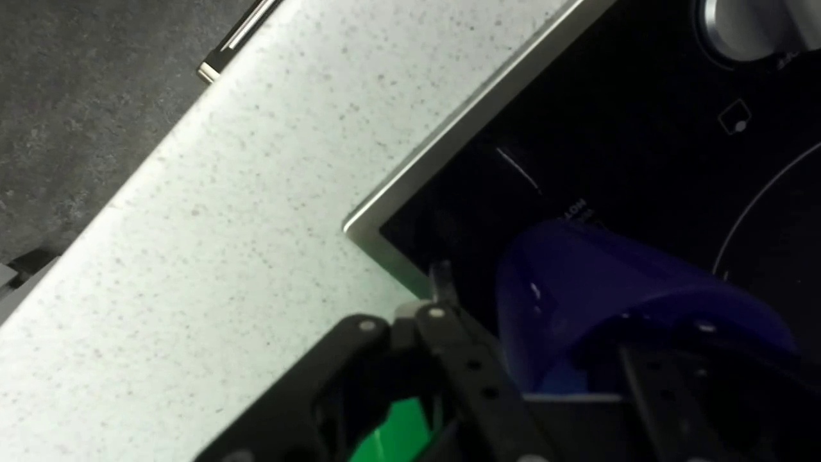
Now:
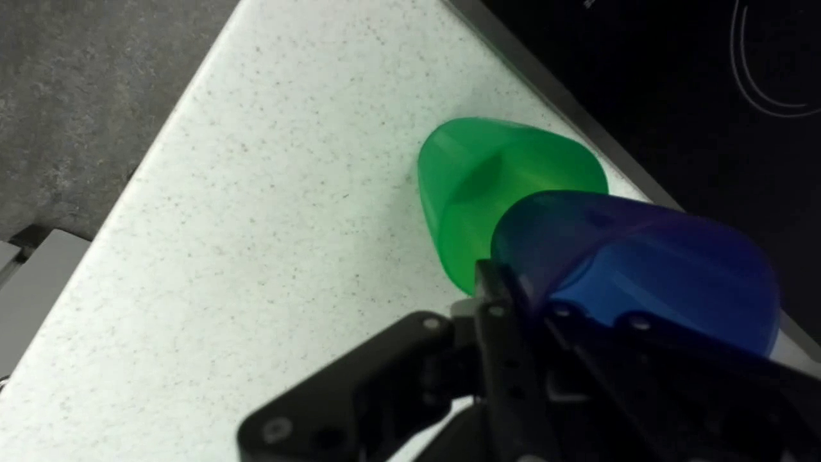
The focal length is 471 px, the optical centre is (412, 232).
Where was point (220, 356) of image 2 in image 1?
out of view
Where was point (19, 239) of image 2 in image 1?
[19, 263]
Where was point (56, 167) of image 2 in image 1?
[72, 198]
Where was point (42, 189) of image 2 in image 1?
[54, 216]
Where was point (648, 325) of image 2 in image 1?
on the gripper
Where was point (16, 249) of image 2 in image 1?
[13, 273]
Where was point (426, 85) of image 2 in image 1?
[319, 312]
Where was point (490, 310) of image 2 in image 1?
on the gripper
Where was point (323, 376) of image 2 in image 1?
on the gripper
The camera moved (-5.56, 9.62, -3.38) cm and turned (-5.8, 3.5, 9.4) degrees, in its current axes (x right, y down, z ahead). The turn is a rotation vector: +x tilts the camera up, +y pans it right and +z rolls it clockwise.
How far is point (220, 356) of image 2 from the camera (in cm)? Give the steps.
In image 1: out of view, so can't triangulate
Estimated depth ≈ 28.3 cm
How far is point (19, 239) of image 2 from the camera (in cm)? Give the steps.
In image 1: (19, 263)
Lens distortion: small
With the camera's turn undone = (19, 263) rotated by (5.8, -3.5, -9.4) degrees = (-21, 285)
Shift in y = 285 - 239 = 46 px
Pixels from centre = 285 - 232 = 53 px
Depth = (focal length × move down - pixels from centre × move ahead) / shift = (471 × 9.62 - 53 × (-3.38)) / 46 = (4531.02 - (-179.14)) / 46 = 4710.16 / 46 = 102.4 cm
